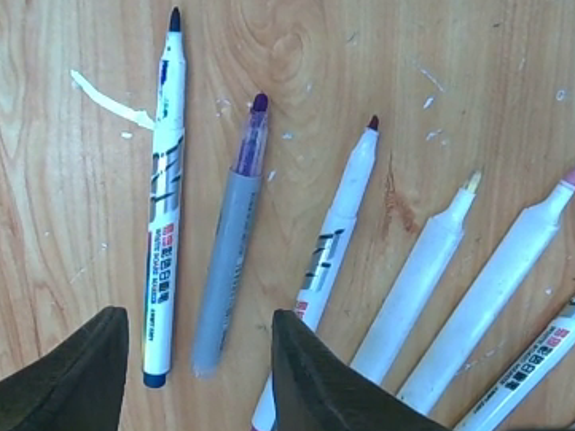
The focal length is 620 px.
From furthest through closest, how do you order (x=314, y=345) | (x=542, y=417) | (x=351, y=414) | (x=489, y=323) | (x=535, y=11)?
(x=542, y=417), (x=489, y=323), (x=535, y=11), (x=314, y=345), (x=351, y=414)

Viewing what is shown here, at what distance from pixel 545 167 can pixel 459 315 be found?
0.06 m

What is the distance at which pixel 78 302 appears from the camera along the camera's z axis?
22.5 cm

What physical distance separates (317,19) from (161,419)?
163 millimetres

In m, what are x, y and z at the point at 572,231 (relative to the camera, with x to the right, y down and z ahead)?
(0.096, 0.006, 0.219)

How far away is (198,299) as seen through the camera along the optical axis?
0.23m

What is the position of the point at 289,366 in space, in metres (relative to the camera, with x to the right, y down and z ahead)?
(0.000, 0.027, 0.110)

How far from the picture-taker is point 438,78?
20.0cm

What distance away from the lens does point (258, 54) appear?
195 millimetres

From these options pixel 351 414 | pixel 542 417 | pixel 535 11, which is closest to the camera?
pixel 351 414

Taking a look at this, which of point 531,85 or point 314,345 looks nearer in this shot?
point 314,345

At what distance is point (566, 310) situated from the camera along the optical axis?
22.4 cm

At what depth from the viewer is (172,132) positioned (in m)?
0.20

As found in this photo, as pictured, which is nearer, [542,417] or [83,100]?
[83,100]

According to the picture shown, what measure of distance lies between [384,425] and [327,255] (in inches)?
5.15

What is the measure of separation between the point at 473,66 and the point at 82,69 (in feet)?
0.40

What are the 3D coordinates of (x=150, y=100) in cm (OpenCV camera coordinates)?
(-4.4, -3.7, 19.9)

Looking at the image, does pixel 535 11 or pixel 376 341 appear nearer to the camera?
pixel 535 11

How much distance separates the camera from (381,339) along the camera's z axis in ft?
0.74

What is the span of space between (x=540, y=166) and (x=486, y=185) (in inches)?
0.69

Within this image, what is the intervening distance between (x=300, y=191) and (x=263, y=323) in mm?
53

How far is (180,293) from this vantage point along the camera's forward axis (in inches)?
8.83

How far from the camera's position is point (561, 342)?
22.4 cm
